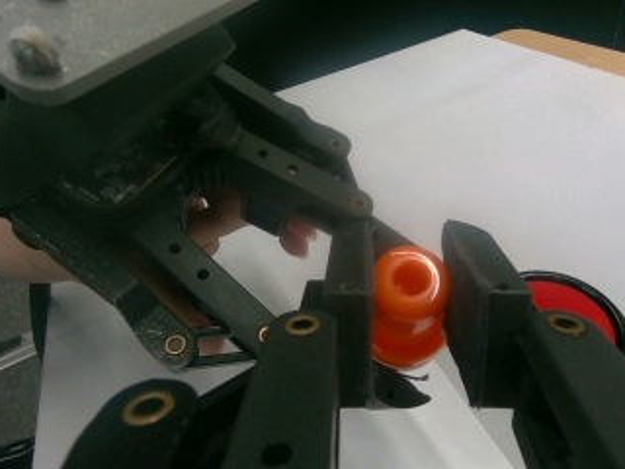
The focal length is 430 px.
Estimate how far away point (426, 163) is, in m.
0.330
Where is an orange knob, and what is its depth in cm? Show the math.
Pixel: (409, 270)
Opposite edges: (408, 368), (413, 247)
Apparent span = sqrt((413 - 408)^2 + (368 - 247)^2) = 121 px
True span: about 2.8 cm
Depth = focal length * true span / apparent span = 430 * 2.8 / 121 = 10.0 cm
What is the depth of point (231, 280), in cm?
11.2
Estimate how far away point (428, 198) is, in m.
0.296
